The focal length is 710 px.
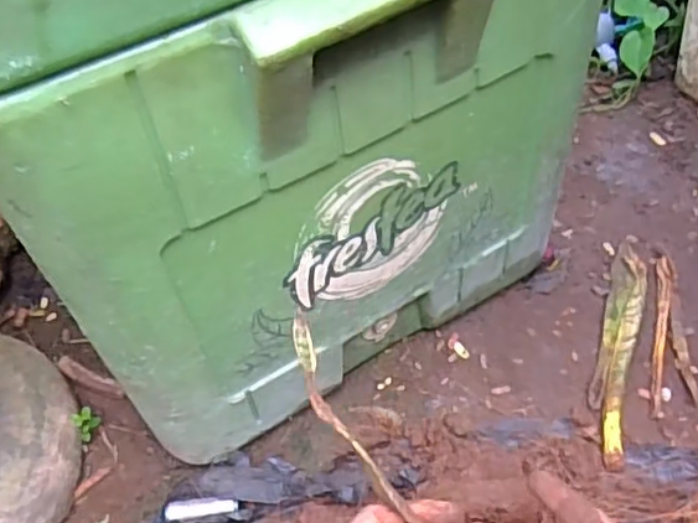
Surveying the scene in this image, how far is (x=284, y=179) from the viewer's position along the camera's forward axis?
43.8 cm

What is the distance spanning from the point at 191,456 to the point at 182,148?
325mm

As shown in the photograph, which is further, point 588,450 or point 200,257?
point 588,450

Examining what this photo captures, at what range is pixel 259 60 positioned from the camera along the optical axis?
343 millimetres

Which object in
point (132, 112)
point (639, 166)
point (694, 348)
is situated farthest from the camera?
point (639, 166)

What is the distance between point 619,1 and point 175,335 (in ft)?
2.356

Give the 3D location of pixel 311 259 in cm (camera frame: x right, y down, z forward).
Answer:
(-2.7, -0.1, 51.1)

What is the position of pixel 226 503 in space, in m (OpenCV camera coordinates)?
(-0.101, 0.199, 0.584)

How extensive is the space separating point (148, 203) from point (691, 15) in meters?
0.726

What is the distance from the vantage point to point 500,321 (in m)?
0.709

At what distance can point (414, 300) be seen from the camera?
0.641 m

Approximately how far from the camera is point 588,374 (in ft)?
2.156

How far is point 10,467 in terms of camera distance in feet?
1.958

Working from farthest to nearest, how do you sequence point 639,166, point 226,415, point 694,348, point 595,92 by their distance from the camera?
point 595,92, point 639,166, point 694,348, point 226,415

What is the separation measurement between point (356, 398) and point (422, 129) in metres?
0.286

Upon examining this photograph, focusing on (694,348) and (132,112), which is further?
(694,348)

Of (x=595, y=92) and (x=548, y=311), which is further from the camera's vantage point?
(x=595, y=92)

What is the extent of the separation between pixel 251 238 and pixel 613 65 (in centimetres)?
65.9

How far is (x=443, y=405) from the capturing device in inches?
25.68

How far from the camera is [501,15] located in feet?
1.494

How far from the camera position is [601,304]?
0.706 m

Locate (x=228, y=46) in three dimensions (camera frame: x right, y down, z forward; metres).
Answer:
(-0.060, -0.108, 0.355)

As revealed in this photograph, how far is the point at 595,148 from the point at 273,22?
2.005 feet
